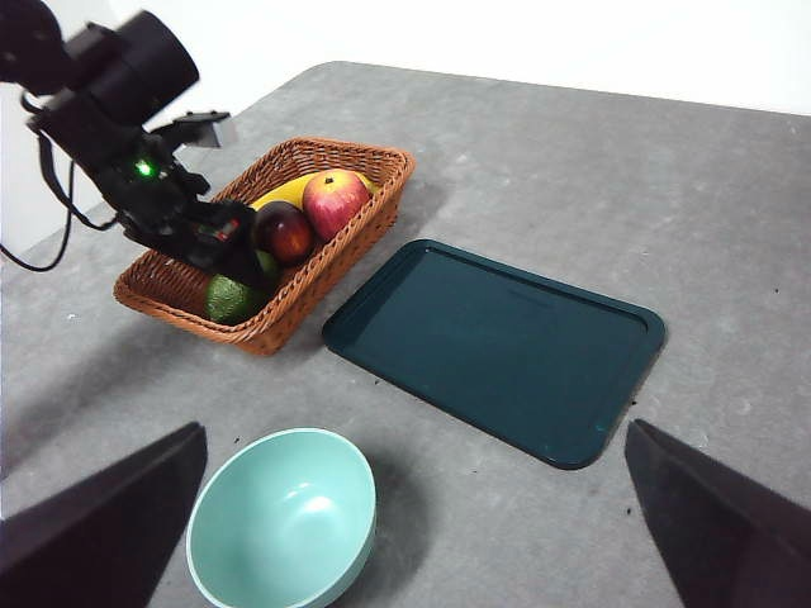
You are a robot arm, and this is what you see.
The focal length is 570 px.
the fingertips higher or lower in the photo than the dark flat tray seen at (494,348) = lower
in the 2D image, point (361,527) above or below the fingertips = below
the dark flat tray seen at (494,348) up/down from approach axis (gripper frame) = down by 14 cm
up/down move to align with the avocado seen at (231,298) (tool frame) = down by 12 cm
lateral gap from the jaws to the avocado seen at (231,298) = left by 17 cm
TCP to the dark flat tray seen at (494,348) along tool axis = 33 cm
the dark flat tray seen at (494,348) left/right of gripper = right
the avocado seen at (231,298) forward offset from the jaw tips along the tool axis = 39 cm
